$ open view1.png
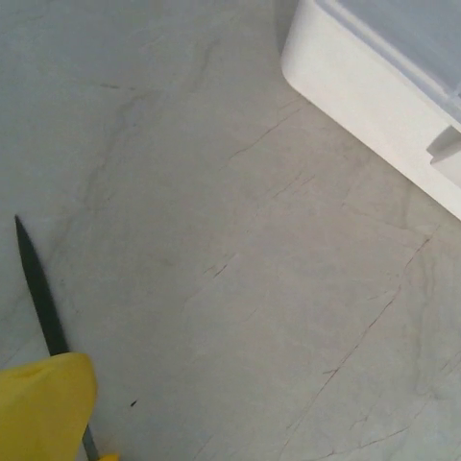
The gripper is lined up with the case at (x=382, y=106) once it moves 51 millimeters right and 46 millimeters up.
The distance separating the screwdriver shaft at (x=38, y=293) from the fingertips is 135 millimeters.
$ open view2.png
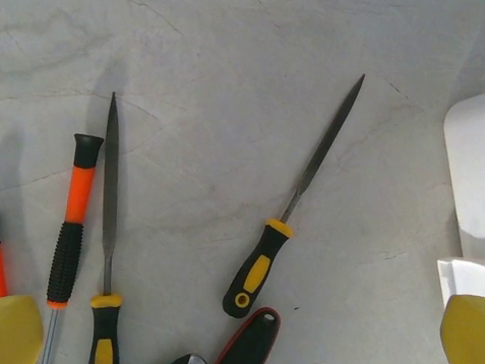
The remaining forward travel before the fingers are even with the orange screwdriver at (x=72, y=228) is 111 millimeters.
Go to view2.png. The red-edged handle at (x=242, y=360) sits 225 millimeters from the camera.
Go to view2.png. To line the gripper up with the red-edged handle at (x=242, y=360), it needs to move 2 millimeters right.
